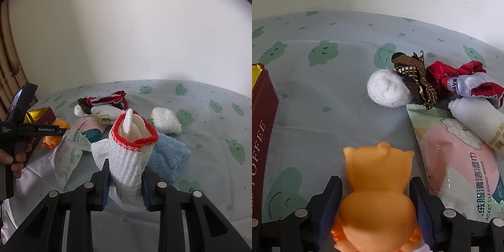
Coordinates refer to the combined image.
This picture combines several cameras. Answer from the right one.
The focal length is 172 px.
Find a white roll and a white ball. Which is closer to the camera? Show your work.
White roll: pixel (487, 126), depth ~ 13.1 cm
White ball: pixel (387, 89), depth ~ 15.7 cm
Comparison: 13.1 < 15.7
Answer: white roll
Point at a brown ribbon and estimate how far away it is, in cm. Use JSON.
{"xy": [417, 75], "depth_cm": 14.2}
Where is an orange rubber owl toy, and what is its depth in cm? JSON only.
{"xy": [378, 204], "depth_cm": 9.2}
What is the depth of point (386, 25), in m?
0.280
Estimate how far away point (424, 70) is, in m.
0.141
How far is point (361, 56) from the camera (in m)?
0.224
